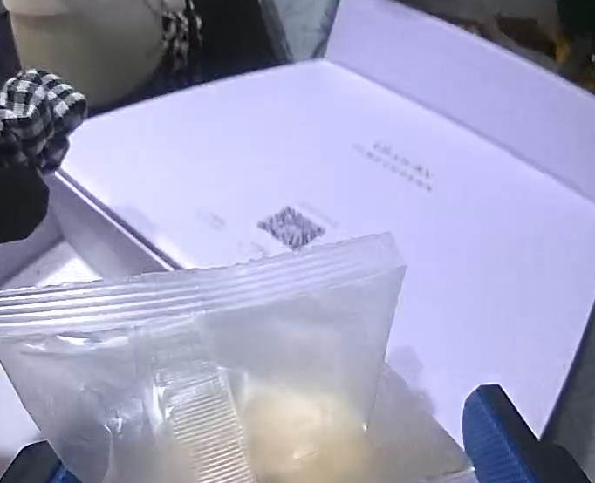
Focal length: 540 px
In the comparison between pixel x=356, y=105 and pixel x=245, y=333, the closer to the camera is pixel x=245, y=333.
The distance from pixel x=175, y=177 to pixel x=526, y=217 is 16.6 centimeters.
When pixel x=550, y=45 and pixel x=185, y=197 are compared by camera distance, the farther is pixel x=550, y=45.
